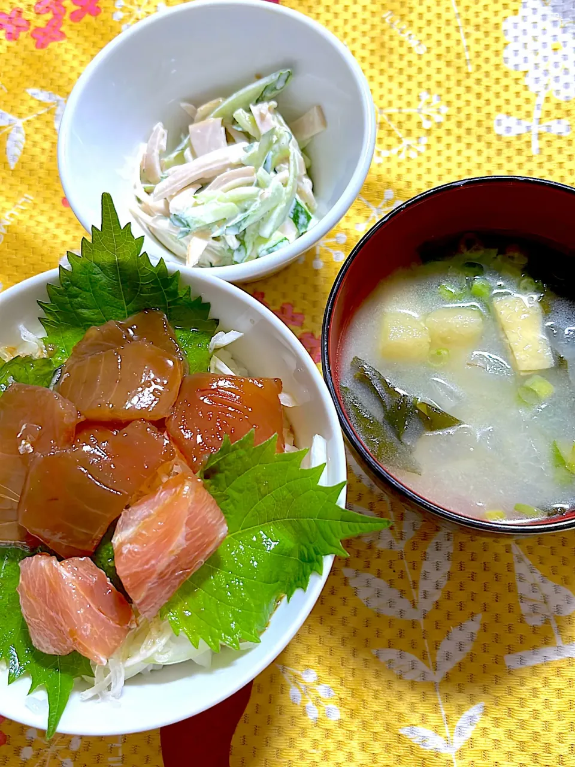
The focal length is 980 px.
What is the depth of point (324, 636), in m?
0.336
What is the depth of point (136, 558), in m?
0.278
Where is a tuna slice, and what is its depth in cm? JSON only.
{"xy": [89, 484], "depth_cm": 28.4}
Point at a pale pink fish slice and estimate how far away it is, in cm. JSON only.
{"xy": [166, 540], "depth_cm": 27.9}
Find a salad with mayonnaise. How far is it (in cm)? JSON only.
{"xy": [229, 178], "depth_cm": 36.5}
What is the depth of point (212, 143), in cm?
37.3
